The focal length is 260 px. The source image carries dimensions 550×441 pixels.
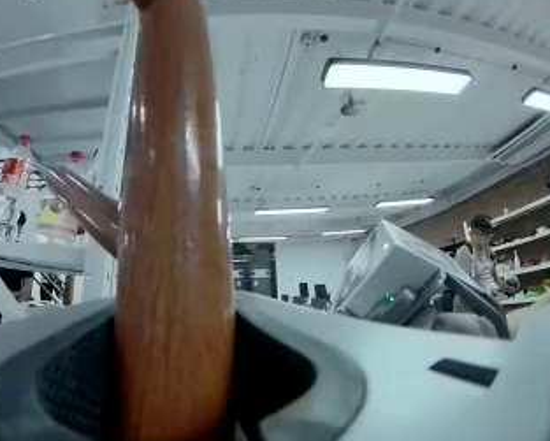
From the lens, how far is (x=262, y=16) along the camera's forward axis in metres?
1.217

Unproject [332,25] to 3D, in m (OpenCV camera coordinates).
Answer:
(0.416, -1.083, 1.361)

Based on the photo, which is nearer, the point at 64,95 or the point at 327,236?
the point at 64,95

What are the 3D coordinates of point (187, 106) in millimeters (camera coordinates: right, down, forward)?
(-32, -44, 91)

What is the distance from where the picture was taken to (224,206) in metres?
0.099

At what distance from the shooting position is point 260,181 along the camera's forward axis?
416.4 centimetres

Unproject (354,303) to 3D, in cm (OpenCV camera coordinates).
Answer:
(5.4, 5.5, 19.0)

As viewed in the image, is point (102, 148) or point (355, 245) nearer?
point (102, 148)

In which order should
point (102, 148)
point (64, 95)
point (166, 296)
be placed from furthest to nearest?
point (64, 95)
point (102, 148)
point (166, 296)

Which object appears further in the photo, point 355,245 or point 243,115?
point 355,245

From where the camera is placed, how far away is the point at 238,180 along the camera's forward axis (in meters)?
3.974

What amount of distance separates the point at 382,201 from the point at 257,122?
12.146 ft

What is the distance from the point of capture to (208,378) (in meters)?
0.084

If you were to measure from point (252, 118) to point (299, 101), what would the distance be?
0.493 metres

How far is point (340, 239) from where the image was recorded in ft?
20.673

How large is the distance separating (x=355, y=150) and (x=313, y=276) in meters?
3.223

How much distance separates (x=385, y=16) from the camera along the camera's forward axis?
4.450 ft

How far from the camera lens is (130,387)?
76mm

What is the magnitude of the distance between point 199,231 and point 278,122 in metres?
2.750

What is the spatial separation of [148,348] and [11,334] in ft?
0.145

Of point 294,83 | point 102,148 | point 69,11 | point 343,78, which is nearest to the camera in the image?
point 102,148

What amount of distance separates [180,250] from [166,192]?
2.1 cm

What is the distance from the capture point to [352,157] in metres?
3.517
